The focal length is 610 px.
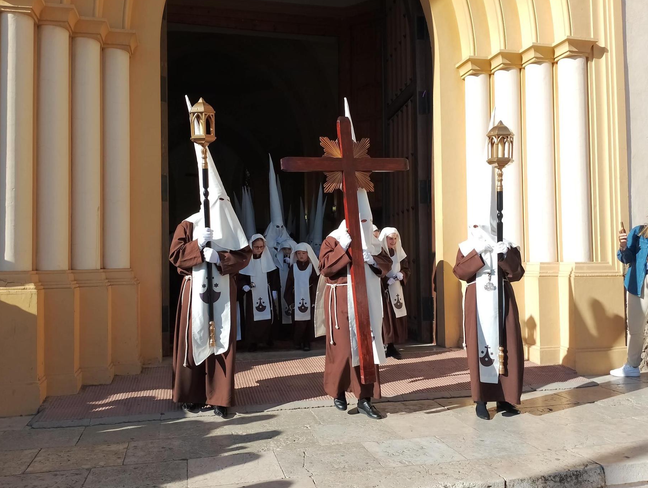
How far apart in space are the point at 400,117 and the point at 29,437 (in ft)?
20.5

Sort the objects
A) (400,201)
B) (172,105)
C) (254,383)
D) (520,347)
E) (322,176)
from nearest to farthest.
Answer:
1. (520,347)
2. (254,383)
3. (400,201)
4. (322,176)
5. (172,105)

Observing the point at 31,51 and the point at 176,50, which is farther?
the point at 176,50

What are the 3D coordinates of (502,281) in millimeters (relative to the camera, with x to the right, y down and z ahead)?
(1408, 297, 4857)

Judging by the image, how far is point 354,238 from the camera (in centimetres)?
481

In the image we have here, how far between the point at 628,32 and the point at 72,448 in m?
6.91

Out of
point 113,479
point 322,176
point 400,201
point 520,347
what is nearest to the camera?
point 113,479

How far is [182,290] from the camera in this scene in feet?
16.8

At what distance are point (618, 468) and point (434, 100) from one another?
16.6ft

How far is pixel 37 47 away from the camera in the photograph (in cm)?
567

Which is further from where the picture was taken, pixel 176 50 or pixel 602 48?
pixel 176 50

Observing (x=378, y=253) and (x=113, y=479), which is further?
(x=378, y=253)

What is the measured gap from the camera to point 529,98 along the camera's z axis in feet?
23.0

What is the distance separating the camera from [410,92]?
8243 mm

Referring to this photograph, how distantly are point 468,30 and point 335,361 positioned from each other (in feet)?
14.9

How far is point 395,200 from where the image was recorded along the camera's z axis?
29.5ft

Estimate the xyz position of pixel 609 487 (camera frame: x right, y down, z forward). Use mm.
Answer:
(1696, 1443, 3676)

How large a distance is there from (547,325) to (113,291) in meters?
4.55

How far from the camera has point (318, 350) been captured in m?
8.00

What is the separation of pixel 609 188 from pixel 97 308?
5.48 m

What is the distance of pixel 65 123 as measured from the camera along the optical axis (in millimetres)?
5686

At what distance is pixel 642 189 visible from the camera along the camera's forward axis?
681 cm

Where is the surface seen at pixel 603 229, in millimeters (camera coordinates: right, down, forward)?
(3048, -154, 6745)
